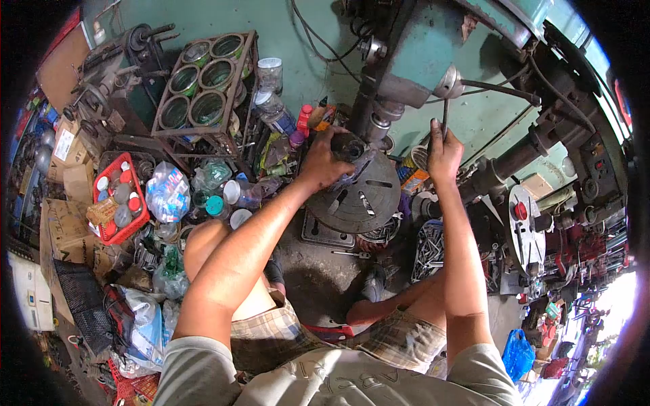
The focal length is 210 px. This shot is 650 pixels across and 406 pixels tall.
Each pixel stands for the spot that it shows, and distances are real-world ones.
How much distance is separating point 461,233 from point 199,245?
0.466 metres

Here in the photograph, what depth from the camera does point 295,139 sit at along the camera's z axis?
0.875 m

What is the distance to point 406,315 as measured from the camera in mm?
455

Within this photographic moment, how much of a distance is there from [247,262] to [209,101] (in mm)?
581

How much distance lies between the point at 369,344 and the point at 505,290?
107.2 centimetres

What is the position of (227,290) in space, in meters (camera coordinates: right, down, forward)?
(-0.134, 0.112, 0.250)

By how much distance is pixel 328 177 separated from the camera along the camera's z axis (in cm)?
39.1

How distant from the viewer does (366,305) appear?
2.318ft

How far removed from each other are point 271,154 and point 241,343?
716 mm

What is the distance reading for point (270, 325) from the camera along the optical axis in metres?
0.364

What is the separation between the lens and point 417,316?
1.404 ft

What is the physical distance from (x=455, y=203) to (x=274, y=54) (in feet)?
2.638

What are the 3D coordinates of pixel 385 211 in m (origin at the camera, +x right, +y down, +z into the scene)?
(0.161, 0.006, 0.534)

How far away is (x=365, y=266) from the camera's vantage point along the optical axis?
2.899ft

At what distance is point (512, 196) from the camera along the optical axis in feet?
1.572

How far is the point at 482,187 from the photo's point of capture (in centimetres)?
59.2

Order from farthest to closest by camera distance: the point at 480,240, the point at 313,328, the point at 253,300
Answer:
the point at 480,240
the point at 313,328
the point at 253,300

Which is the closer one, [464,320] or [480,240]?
[464,320]

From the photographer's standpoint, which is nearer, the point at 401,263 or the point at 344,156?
the point at 344,156

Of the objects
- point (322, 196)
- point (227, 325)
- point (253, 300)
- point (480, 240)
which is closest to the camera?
point (227, 325)

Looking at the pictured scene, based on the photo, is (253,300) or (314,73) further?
(314,73)

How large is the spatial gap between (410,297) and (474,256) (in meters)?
0.259

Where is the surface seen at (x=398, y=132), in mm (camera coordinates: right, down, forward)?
(363, -380, 928)
